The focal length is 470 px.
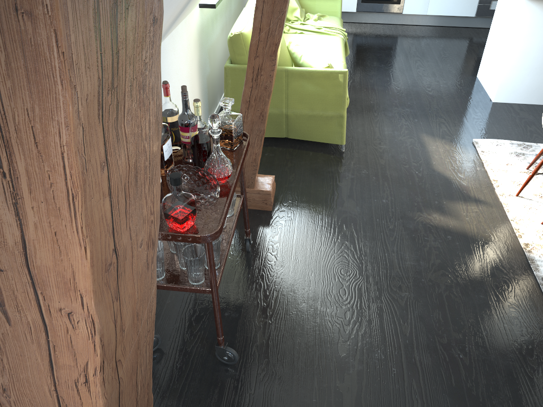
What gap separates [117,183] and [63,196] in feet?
0.20

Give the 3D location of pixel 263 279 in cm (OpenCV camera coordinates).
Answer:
(-4, 39, 243)

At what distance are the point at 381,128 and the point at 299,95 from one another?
2.84ft

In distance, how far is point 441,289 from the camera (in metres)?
2.38

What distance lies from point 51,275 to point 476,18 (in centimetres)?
674

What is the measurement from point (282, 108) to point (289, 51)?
1.40 feet

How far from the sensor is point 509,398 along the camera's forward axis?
190cm

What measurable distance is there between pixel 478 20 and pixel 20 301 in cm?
676

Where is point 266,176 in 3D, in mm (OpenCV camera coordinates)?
(-31, -167, 2927)

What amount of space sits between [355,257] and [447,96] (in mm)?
2453

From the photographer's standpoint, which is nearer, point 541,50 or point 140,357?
point 140,357

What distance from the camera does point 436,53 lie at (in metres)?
5.23

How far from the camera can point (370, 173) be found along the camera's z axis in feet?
10.6

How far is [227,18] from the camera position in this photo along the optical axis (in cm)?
413

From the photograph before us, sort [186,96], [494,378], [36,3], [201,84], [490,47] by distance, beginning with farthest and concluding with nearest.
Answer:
[490,47]
[201,84]
[494,378]
[186,96]
[36,3]

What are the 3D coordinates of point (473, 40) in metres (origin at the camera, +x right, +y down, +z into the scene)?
(2.42, -1.96, 5.64)

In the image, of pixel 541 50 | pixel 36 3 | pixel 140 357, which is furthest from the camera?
pixel 541 50

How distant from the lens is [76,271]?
0.30m

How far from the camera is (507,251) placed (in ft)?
8.57

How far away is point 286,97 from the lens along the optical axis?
10.8 ft

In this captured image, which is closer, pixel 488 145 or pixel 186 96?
pixel 186 96

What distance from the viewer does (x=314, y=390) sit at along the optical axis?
1.93 m

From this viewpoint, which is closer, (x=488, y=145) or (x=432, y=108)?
(x=488, y=145)
